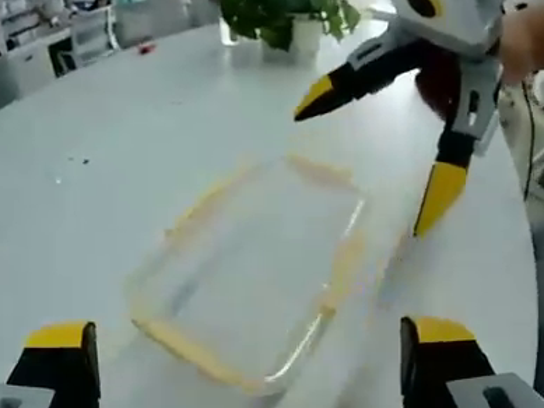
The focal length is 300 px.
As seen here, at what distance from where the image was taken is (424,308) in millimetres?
222

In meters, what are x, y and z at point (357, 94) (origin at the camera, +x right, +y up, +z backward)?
(0.072, 0.090, -0.228)

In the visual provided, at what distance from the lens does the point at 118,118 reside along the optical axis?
46.9cm

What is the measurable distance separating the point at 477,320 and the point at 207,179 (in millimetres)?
325

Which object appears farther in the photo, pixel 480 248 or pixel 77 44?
pixel 77 44

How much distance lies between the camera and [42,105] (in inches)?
21.90

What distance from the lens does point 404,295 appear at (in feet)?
0.76

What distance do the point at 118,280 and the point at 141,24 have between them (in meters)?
2.63

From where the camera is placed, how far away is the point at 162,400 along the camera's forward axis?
0.17 meters

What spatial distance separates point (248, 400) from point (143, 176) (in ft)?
0.92

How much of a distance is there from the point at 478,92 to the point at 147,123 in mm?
457

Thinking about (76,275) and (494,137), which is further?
(494,137)

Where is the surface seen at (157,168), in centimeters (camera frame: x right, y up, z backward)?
(-14.5, 4.4, -35.6)

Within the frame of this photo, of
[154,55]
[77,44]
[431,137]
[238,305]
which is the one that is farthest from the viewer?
[77,44]

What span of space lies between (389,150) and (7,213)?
0.55 meters

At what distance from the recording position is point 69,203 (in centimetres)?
30.4

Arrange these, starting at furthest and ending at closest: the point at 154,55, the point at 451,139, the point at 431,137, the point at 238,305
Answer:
the point at 154,55
the point at 431,137
the point at 238,305
the point at 451,139

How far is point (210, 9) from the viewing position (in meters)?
1.25

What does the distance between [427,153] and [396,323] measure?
284mm

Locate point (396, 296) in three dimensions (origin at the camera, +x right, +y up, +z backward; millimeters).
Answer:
(108, -81, -232)

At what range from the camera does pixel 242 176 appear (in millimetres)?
344

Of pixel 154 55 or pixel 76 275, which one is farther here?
pixel 154 55

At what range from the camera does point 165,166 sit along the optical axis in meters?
0.36
